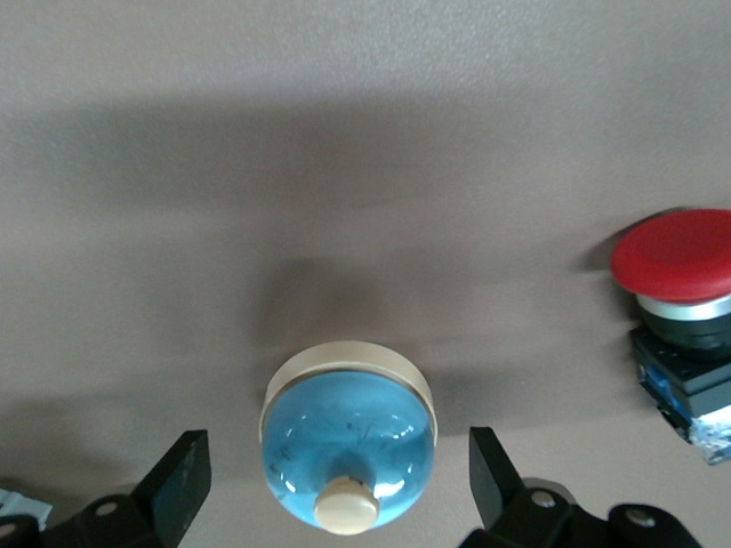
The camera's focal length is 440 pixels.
Question: What distance separates point (457,428) from the camera? Answer in a sentence.
Answer: The distance from the camera to point (457,428) is 16.9cm.

Question: Measure the straight-line distance from the blue bell at (346,449) to the red push button at (681,307). Reply in plain English.
Answer: Straight-line distance, the blue bell at (346,449) to the red push button at (681,307): 10.2cm.

Question: Find the distance between the red push button at (681,307) and the camera. Answer in a sentence.
Answer: The red push button at (681,307) appears at a camera distance of 11.9cm.

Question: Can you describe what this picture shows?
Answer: A black two-fingered gripper is over a plain greyish surface with a shiny blue dome that has a cream rim and knob, and a red push button on a black base at the right.

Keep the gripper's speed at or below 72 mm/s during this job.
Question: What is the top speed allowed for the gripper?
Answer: The gripper may move at up to 72 mm/s.

Question: Need depth of the blue bell at (346,449) from the camera. Answer in a sentence.
Answer: The z-distance from the camera to the blue bell at (346,449) is 13.2cm.

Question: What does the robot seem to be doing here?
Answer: Reaching for a tabletop object

